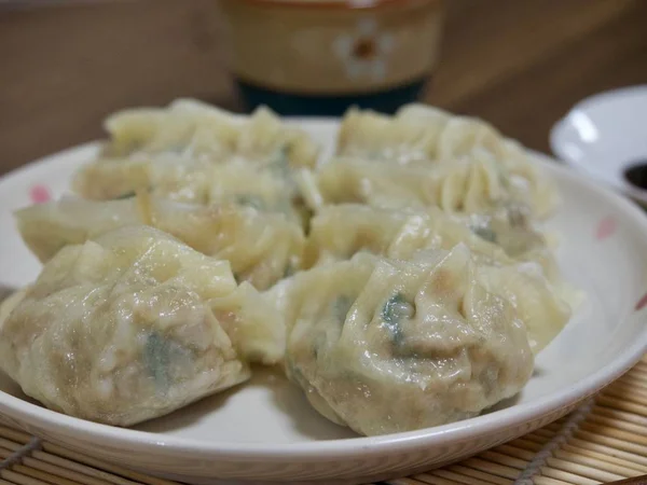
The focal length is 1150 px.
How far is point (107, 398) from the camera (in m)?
0.288
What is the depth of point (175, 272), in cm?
31.2
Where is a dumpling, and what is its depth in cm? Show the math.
Pixel: (187, 222)
Endpoints: (16, 213), (303, 246)
Size in pixels = sqrt((303 - 16)^2 + (246 - 213)^2) = 289 px
True size: about 8.5 cm
Depth = focal length * true size / size in pixels = 1150 * 8.5 / 289 = 33.8 cm
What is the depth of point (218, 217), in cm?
34.0
